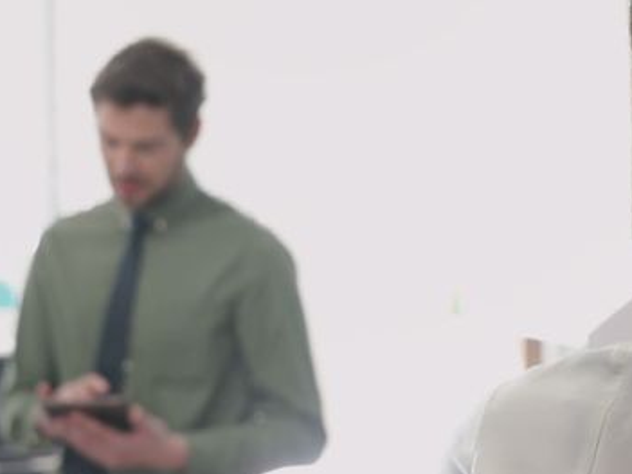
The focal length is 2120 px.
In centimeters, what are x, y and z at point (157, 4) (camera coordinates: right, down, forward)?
(-67, -98, 900)

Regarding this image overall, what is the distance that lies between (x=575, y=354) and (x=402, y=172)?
7605 millimetres

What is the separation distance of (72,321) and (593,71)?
4.85 feet

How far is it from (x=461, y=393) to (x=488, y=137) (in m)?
1.15

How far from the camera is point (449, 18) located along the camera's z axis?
30.2 ft

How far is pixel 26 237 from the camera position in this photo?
8.62m

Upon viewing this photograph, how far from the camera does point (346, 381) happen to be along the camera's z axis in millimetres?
8686

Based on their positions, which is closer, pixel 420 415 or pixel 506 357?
pixel 506 357

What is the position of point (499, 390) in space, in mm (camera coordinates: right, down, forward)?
(122, 101, 1401)

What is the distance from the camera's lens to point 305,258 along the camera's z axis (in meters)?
8.87

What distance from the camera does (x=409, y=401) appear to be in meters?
8.71

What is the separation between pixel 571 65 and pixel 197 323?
4.09 feet

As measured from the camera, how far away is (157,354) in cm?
368

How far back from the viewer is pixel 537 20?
2.75 metres

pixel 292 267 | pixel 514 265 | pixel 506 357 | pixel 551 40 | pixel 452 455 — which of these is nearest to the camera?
pixel 452 455

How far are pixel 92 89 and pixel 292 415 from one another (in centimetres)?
68

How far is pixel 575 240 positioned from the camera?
2.59m

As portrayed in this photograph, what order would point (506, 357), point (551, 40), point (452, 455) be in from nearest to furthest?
1. point (452, 455)
2. point (551, 40)
3. point (506, 357)

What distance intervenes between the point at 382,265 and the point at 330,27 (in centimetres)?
105

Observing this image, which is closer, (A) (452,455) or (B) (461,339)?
(A) (452,455)

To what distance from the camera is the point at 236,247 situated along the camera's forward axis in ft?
12.1

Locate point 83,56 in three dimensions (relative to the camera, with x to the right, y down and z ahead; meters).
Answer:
(-0.97, -0.75, 8.84)

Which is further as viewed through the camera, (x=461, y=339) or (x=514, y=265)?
(x=461, y=339)
